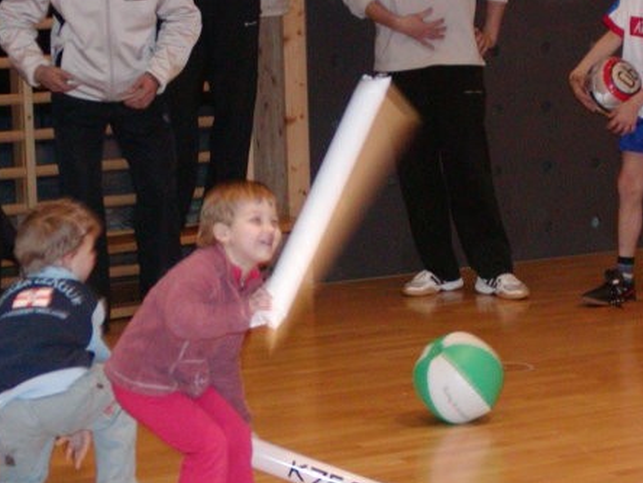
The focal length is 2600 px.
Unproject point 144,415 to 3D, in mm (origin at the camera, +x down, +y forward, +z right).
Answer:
(385, 5754, -393)

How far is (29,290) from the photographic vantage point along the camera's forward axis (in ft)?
20.6

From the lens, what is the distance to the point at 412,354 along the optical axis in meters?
9.35

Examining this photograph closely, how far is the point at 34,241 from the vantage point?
6343 millimetres

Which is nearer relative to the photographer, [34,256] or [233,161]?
[34,256]

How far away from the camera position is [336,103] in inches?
478

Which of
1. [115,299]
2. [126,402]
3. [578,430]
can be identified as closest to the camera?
[126,402]

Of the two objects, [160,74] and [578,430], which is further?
[160,74]

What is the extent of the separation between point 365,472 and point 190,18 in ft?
10.5

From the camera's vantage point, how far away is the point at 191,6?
9.75m

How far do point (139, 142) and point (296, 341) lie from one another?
0.96 m

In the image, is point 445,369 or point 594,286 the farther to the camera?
point 594,286

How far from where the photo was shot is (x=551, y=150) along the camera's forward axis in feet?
42.5

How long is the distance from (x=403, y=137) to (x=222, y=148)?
44.2 inches

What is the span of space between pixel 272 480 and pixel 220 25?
148 inches

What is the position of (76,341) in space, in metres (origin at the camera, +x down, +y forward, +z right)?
(0.24, 6.33, -0.60)

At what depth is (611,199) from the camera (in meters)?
13.2

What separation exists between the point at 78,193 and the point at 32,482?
3521 millimetres

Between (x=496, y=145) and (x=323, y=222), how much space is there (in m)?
7.84

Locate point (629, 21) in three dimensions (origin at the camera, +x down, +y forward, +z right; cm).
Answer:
(-89, 1049, 124)

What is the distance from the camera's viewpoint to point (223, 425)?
5.82 metres

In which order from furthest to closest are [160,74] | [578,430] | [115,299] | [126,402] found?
1. [115,299]
2. [160,74]
3. [578,430]
4. [126,402]

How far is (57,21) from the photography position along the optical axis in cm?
974
